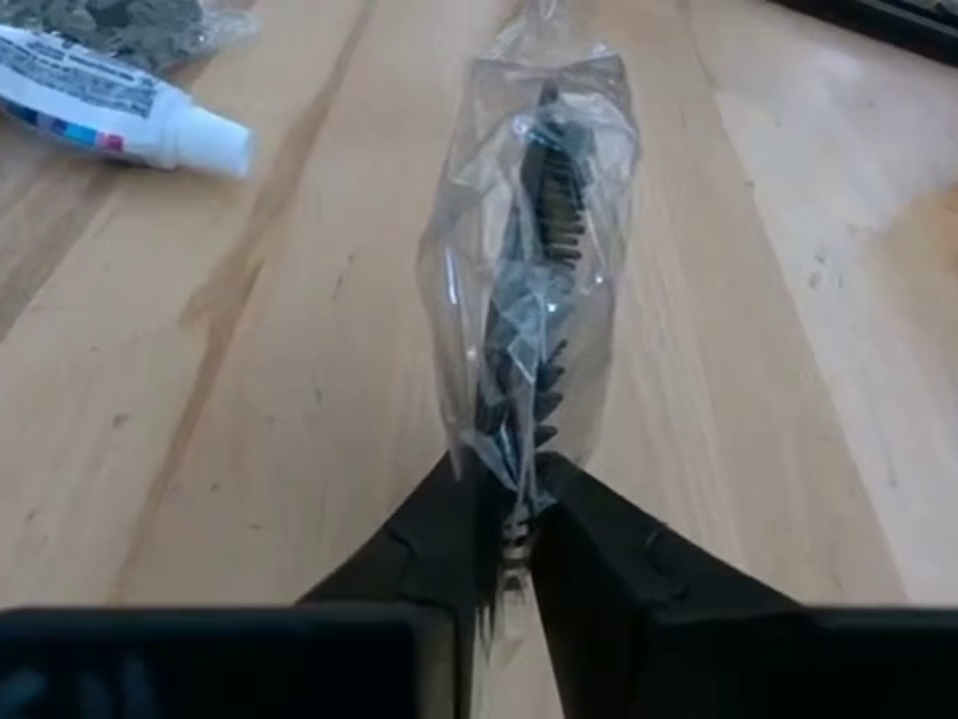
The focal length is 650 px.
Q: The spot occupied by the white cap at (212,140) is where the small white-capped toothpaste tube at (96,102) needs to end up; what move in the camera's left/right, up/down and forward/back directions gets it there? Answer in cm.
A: right by 2.9cm; down by 0.8cm; forward by 0.8cm
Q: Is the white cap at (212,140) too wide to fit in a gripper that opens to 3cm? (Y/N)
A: N
